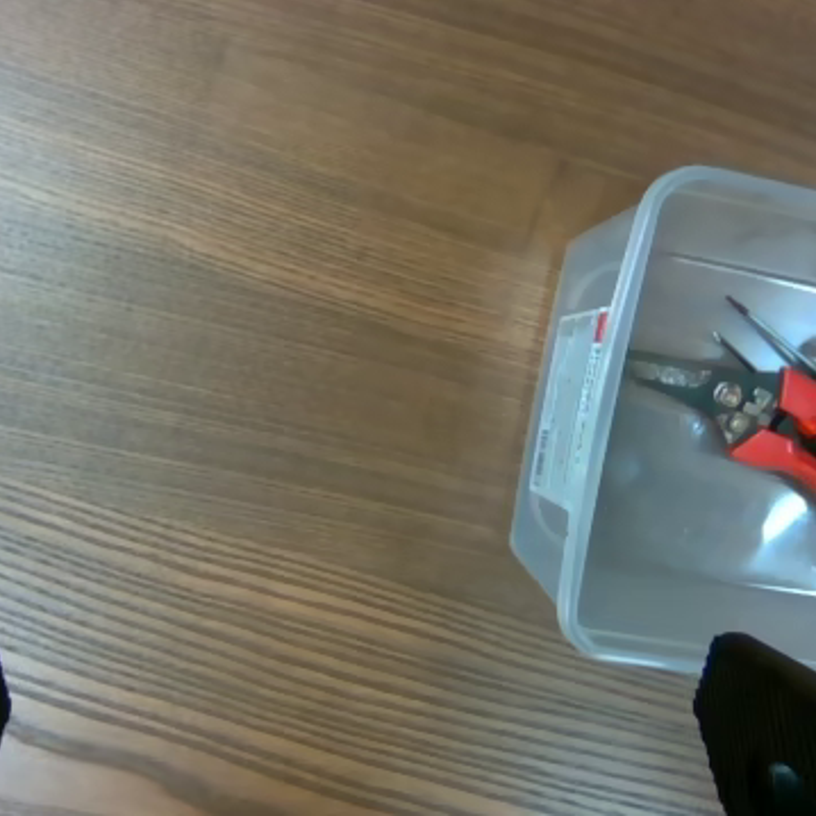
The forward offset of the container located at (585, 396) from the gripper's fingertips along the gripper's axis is eighteen centimetres.
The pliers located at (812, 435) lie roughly thirty-four centimetres from the fingertips.
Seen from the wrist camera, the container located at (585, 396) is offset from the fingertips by nine centimetres to the right.
